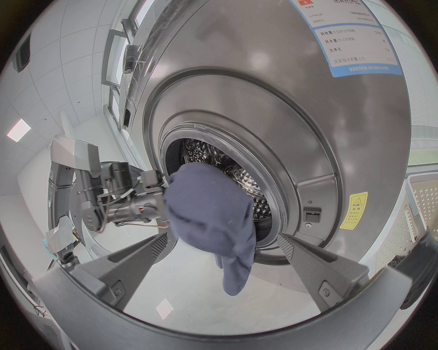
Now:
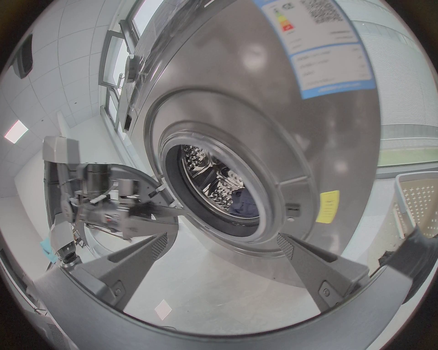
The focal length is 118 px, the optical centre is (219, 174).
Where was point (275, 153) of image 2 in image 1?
[296, 146]
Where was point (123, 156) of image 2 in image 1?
[127, 156]
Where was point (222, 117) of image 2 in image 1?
[230, 103]
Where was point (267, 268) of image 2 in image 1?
[274, 274]
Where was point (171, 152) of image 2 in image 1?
[172, 148]
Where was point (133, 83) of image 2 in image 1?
[131, 73]
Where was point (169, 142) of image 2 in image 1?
[169, 137]
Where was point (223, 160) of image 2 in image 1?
[231, 155]
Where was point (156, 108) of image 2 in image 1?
[155, 98]
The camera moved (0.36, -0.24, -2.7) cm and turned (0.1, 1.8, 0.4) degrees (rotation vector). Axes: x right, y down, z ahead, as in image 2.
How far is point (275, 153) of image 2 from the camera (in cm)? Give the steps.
In image 1: (296, 146)
Lens distortion: too large to triangulate
Depth by eye: about 12.2 cm
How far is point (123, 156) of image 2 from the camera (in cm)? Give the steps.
In image 1: (127, 156)
Lens distortion: too large to triangulate
Depth by eye: about 294.2 cm
